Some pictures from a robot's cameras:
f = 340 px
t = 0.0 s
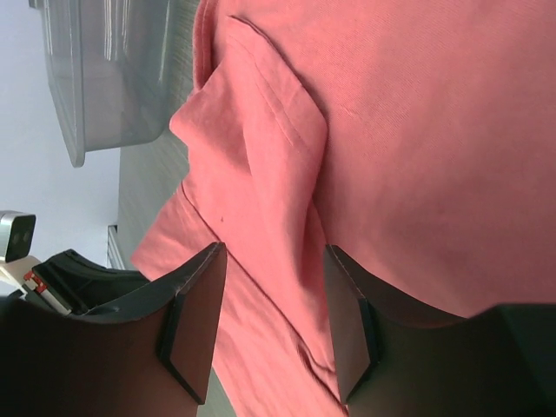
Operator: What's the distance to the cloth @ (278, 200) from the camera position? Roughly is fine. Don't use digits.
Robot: sixteen centimetres
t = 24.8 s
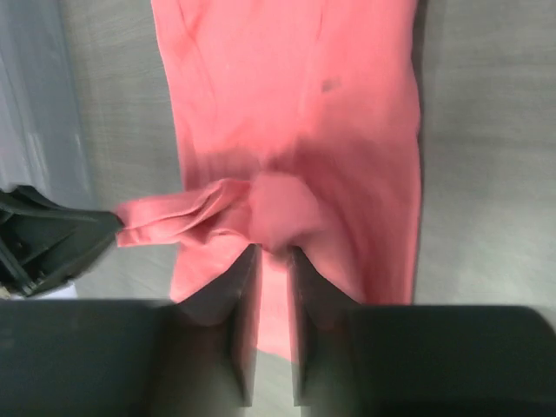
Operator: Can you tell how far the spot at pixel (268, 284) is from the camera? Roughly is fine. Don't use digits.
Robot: twenty-six centimetres
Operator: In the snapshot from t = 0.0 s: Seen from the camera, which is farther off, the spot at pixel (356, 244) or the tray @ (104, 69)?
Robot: the tray @ (104, 69)
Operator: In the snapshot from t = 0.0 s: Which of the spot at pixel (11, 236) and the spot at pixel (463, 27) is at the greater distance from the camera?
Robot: the spot at pixel (11, 236)
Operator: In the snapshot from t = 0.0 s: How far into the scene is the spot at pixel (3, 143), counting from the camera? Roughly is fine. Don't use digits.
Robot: fifty-two centimetres
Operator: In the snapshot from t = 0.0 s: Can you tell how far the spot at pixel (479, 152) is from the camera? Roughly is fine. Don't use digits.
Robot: eleven centimetres
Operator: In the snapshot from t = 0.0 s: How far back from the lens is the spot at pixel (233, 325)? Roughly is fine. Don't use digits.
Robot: twenty-four centimetres
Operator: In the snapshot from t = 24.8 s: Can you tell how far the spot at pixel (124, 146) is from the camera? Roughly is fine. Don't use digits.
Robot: forty-two centimetres
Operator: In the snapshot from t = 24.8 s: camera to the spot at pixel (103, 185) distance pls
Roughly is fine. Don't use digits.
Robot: forty-nine centimetres
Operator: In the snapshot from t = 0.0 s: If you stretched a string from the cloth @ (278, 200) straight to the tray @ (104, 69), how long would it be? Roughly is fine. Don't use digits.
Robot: twenty-two centimetres
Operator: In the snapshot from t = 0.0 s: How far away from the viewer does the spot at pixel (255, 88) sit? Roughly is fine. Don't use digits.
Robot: eighteen centimetres
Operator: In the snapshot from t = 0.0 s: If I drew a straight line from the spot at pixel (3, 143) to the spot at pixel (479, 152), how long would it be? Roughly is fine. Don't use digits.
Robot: sixty-four centimetres
